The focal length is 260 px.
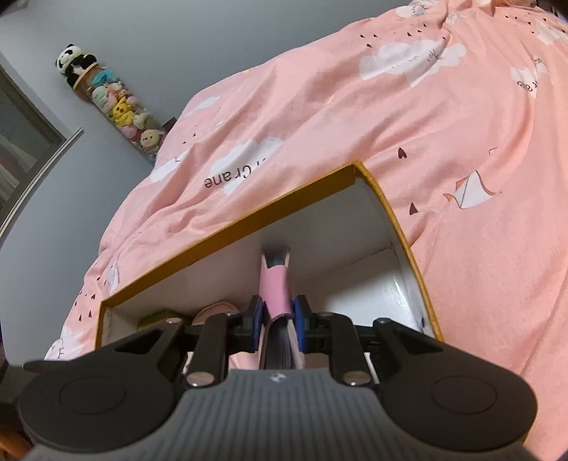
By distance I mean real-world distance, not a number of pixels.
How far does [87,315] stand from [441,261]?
591 millimetres

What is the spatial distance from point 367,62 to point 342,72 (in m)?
0.058

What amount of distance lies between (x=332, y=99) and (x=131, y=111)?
1.742 meters

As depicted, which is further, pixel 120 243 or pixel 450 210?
pixel 120 243

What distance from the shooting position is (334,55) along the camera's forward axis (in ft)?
1.279

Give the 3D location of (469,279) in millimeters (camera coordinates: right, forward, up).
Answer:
(133, 152, -29)

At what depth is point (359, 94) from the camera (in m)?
0.343

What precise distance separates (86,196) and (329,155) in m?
1.585

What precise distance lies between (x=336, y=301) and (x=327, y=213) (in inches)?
3.52

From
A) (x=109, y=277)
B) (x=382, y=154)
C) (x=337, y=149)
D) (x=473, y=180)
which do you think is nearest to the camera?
(x=473, y=180)

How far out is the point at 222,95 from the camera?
778 millimetres

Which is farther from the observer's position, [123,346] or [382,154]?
[382,154]

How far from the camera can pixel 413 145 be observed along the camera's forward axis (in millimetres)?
264

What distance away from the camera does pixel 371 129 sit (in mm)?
300

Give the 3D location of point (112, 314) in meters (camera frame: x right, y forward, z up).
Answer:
(-0.188, 0.244, -0.084)

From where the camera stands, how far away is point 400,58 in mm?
360

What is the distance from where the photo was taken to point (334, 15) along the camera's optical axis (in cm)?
116.0

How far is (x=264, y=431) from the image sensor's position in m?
0.039

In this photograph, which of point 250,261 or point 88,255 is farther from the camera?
point 88,255

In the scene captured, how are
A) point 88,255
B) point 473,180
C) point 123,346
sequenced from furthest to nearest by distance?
point 88,255 > point 473,180 > point 123,346

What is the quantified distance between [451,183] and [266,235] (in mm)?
191

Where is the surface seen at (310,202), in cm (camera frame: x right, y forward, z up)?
(1.8, 16.4, 2.3)

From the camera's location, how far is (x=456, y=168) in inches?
8.80
